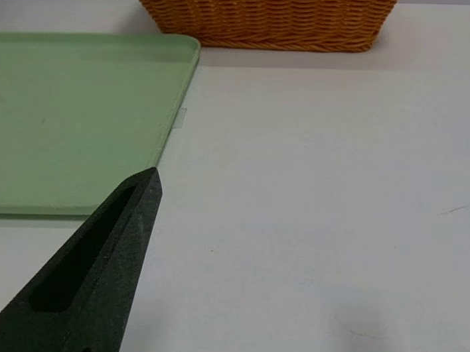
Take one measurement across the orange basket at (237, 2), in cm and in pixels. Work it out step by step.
True size ≈ 24.3 cm
Opposite edges: (143, 4), (393, 4)
Size in pixels = 393 − 143 = 250 px
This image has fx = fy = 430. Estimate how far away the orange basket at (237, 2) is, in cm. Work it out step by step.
Distance from the camera = focal length × true size ÷ size in pixels = 430 × 24.3 ÷ 250 = 41.8 cm
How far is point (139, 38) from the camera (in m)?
0.449
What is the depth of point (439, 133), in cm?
34.4
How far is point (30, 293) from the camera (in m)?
0.075
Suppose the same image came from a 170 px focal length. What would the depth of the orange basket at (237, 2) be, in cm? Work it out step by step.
Distance from the camera = focal length × true size ÷ size in pixels = 170 × 24.3 ÷ 250 = 16.5 cm
